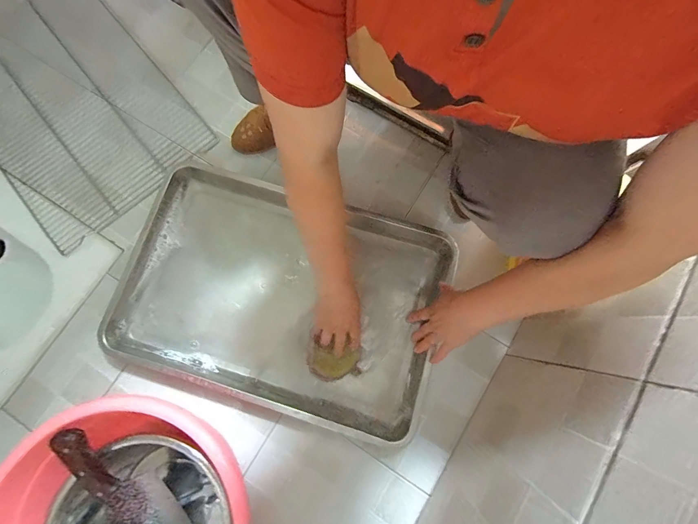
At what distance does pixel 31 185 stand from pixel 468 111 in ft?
2.81

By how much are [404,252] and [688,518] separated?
45.7 cm

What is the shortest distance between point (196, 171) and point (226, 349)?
0.36 metres

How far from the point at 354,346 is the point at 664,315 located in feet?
1.38

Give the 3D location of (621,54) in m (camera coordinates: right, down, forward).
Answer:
(0.163, -0.125, 0.189)

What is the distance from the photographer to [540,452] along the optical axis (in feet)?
1.23

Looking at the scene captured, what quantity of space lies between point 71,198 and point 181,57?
39.9 cm

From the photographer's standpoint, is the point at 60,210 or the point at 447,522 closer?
the point at 447,522

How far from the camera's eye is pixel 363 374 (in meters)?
0.57

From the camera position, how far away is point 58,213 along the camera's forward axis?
2.116ft

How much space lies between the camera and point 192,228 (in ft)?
2.08

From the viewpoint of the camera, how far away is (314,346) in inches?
22.43

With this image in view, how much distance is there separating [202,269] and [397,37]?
537mm

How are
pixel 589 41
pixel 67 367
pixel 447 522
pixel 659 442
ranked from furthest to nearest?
pixel 67 367
pixel 447 522
pixel 659 442
pixel 589 41

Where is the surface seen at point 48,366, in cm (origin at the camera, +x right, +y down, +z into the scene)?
(-58.3, 20.3, 61.2)

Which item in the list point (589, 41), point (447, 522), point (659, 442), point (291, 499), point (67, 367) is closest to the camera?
point (589, 41)

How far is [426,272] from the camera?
60.5cm

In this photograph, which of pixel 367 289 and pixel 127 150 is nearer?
pixel 367 289

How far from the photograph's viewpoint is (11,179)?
65.4 cm

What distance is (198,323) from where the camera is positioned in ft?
1.95

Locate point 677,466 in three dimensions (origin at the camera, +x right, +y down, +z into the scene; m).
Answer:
(0.259, 0.161, 0.249)

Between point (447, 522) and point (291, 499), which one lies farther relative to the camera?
point (291, 499)

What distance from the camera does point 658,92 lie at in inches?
7.81
